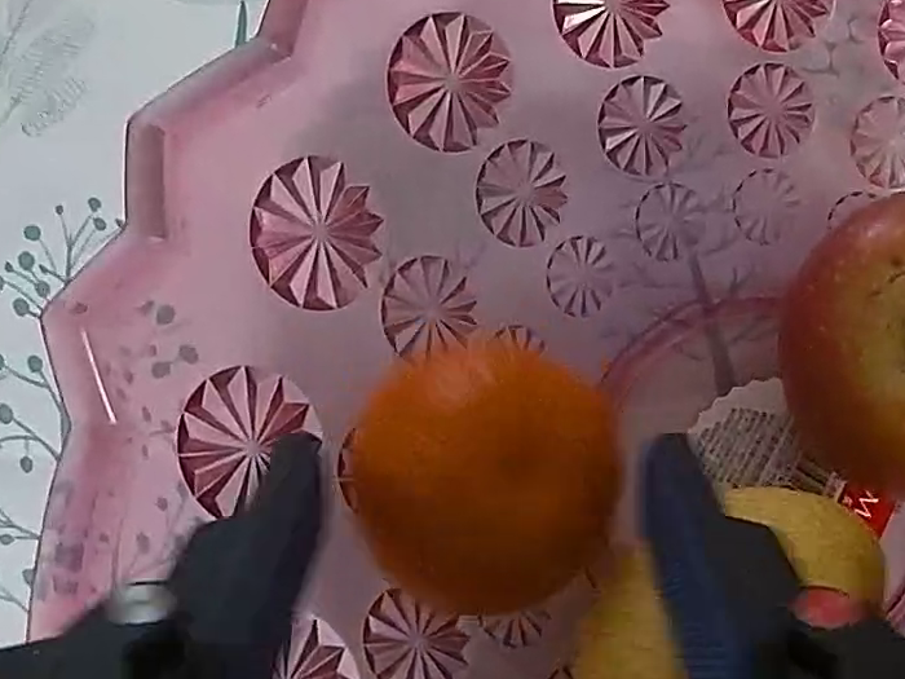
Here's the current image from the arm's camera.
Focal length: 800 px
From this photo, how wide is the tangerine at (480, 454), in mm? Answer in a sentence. To fit around the tangerine at (480, 454), the fingers should spread 37 millimeters.
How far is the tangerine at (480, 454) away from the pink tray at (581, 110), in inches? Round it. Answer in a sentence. The distance from the tangerine at (480, 454) to the pink tray at (581, 110) is 4 inches.
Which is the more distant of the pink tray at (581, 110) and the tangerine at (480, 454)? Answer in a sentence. Given the pink tray at (581, 110) and the tangerine at (480, 454), the farther one from the lens is the pink tray.
